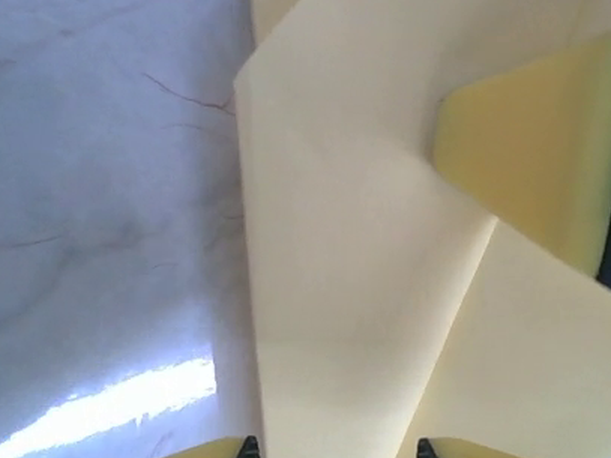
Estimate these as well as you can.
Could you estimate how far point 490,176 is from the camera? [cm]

The camera is 9.7 centimeters from point 490,176.

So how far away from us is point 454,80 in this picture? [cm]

About 13.7 centimeters from the camera.

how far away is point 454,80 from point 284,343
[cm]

Close to 7.3 centimeters.

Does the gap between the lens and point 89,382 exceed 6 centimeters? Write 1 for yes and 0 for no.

1

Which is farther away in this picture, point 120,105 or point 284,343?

That would be point 284,343.

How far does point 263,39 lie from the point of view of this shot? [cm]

That's 12.1 centimeters.

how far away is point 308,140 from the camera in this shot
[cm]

Estimated at 12.7 centimeters.

